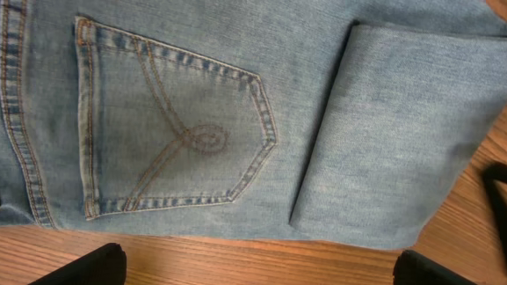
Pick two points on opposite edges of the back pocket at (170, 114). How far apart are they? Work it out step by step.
True span ≈ 13.7 cm
Opposite edges: (78, 118), (270, 110)
Apparent span = sqrt((270 - 78)^2 + (118 - 110)^2) = 192 px
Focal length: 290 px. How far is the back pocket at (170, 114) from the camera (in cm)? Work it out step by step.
Distance = focal length * true span / apparent span = 290 * 13.7 / 192 = 20.7 cm
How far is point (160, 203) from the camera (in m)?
0.235
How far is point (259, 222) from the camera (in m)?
0.274
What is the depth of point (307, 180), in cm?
25.3
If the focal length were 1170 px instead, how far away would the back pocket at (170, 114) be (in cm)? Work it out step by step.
Distance = focal length * true span / apparent span = 1170 * 13.7 / 192 = 83.5 cm
